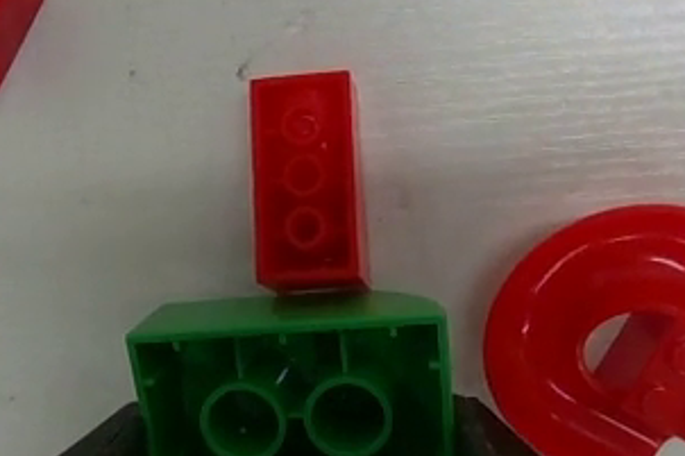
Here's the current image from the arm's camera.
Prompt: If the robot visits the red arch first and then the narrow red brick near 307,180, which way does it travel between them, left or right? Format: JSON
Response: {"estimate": "left"}

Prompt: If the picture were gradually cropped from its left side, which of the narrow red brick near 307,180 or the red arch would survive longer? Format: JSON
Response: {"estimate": "the red arch"}

